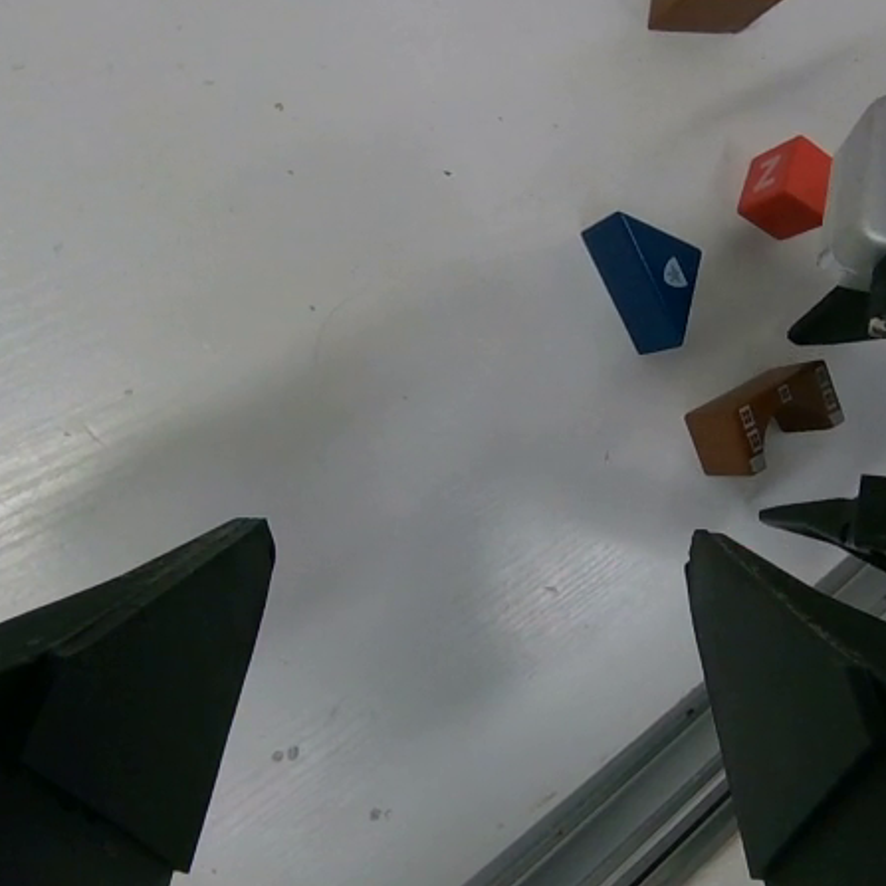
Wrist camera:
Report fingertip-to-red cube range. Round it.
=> ~25 centimetres
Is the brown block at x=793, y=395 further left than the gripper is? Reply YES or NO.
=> NO
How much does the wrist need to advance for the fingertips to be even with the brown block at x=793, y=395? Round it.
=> ~15 centimetres
